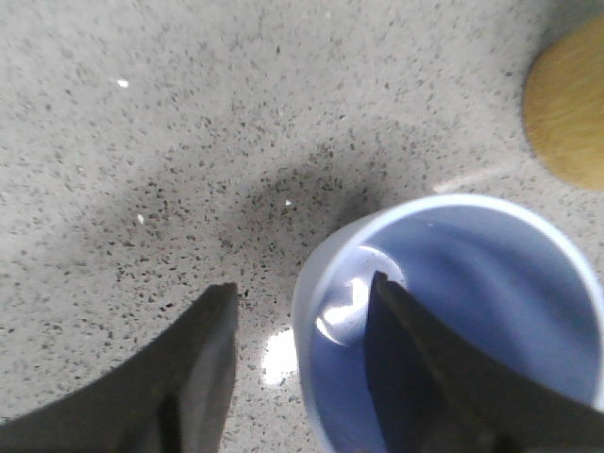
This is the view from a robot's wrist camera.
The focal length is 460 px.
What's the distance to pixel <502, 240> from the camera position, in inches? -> 5.1 inches
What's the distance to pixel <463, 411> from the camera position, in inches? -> 2.6 inches
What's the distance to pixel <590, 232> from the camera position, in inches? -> 8.9 inches
